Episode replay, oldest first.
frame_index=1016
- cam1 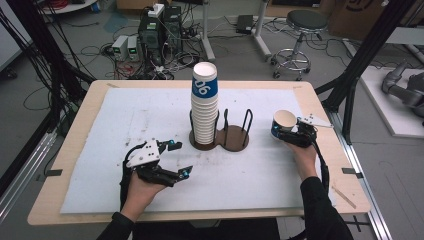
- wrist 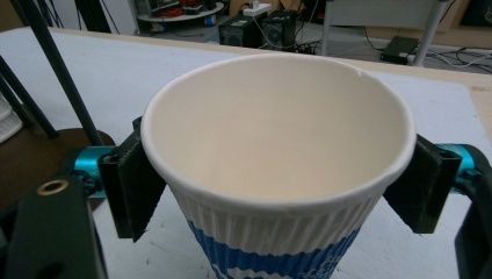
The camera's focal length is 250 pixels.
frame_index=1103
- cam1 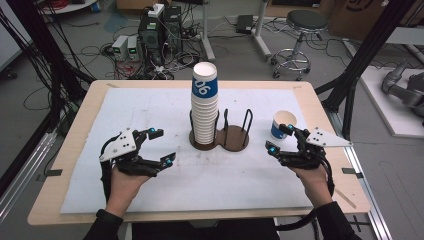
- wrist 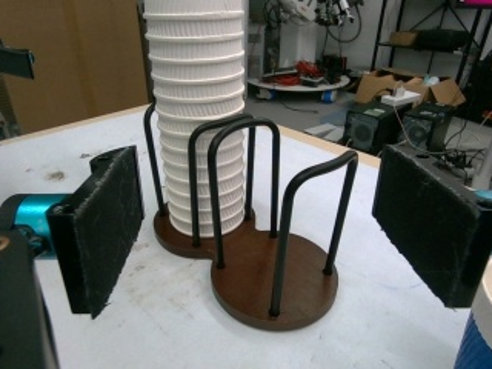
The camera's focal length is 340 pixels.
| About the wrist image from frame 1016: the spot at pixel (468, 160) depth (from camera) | 2.9 in |
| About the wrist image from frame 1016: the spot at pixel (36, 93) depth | 11.5 in |
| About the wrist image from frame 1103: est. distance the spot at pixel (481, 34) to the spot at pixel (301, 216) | 127.4 in |
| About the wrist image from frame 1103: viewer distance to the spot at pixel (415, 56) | 122.5 in |
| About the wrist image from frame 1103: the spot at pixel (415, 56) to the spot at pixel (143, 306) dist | 138.8 in |
